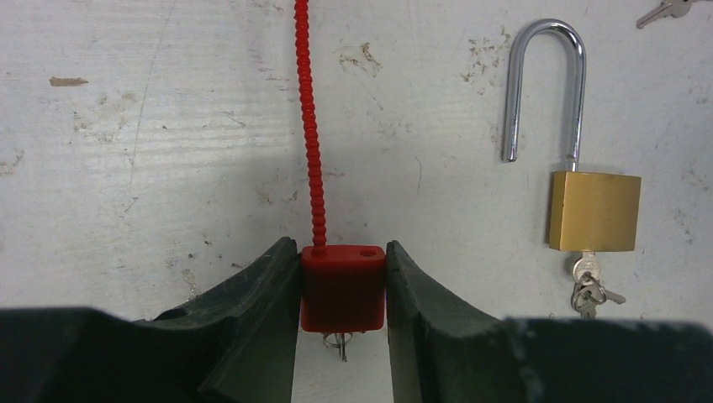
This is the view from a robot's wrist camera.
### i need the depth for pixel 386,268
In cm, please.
12.6 cm

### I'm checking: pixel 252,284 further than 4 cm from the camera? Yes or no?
yes

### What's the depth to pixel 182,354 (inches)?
1.9 in

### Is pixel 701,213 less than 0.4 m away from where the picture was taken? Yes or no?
yes

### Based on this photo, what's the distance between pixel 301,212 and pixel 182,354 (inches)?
5.0 in

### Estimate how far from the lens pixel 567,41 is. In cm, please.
20.6 cm

